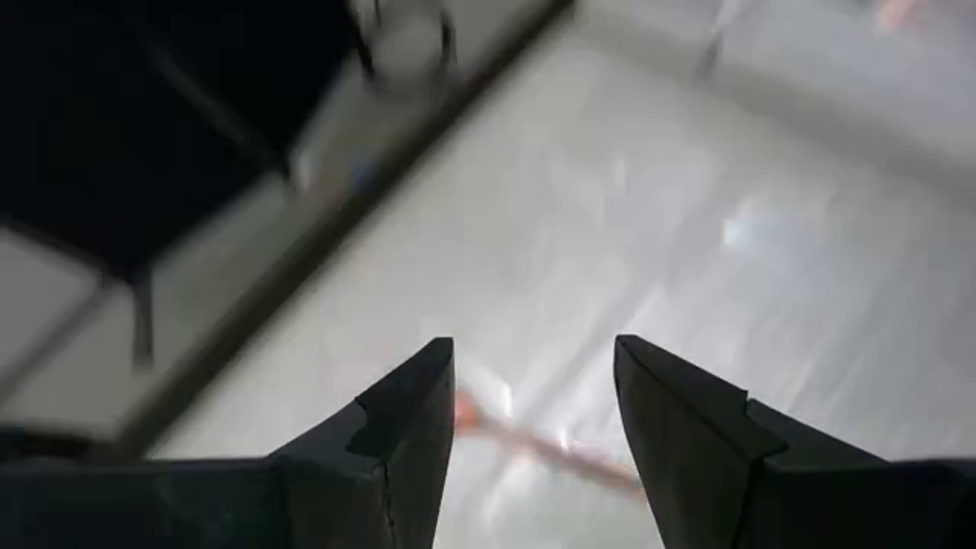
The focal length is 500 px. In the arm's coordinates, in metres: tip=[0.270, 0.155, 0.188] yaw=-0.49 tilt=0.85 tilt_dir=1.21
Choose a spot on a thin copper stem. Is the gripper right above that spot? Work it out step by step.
Thin copper stem: pixel (542, 444)
Where the gripper would land: (562, 471)
Offset right in the image ~ -0.010 m
Offset up in the image ~ 0.015 m
Image right, in the arm's axes = (cos(yaw), sin(yaw)) = (cos(-0.49), sin(-0.49)) = (0.882, -0.471)
Image up, in the arm's axes = (-sin(yaw), cos(yaw)) = (0.471, 0.882)
Move = offset right * image right + offset up * image up = -0.010 * (0.882, -0.471) + 0.015 * (0.471, 0.882) = (-0.002, 0.018) m
Goal = tip + move = (0.270, 0.155) + (-0.002, 0.018) = (0.268, 0.173) m
Length of the move = sqrt((-0.002)**2 + 0.018**2) = 0.018 m
Lined up (within 0.02 m)? 0.018 < 0.02, so yes
